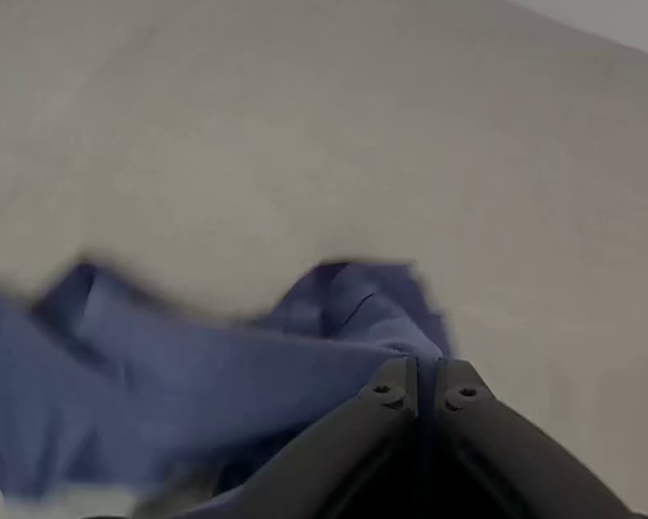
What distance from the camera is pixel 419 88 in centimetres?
53.4

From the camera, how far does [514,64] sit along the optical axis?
24.74 inches

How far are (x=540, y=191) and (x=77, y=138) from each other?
1.547 feet

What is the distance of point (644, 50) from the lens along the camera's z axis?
2.820ft

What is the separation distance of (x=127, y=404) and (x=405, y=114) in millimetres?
399

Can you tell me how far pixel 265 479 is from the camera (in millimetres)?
74

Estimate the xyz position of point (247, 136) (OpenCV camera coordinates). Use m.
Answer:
(-0.077, -0.115, 0.441)

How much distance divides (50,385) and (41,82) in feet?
1.126

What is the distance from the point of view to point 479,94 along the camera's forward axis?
21.85 inches

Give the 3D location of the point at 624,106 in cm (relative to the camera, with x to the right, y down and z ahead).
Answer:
(48.7, -23.8, 62.4)

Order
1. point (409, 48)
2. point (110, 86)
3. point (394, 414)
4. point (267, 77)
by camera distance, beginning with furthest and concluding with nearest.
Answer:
1. point (409, 48)
2. point (267, 77)
3. point (110, 86)
4. point (394, 414)

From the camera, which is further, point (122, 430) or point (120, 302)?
point (120, 302)

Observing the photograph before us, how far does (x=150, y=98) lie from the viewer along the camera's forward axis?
1.483 feet

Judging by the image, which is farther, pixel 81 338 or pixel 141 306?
pixel 141 306

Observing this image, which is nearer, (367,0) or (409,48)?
(409,48)

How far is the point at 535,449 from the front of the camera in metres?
0.073

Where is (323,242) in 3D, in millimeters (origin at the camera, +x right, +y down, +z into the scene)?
(-1, -13, 385)

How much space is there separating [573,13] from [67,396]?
3.763ft

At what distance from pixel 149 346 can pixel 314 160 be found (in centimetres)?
23.4

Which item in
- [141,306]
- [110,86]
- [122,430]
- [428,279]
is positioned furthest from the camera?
[110,86]

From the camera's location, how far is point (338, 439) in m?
0.084

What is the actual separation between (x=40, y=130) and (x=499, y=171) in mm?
473

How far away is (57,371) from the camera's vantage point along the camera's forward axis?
0.269 m
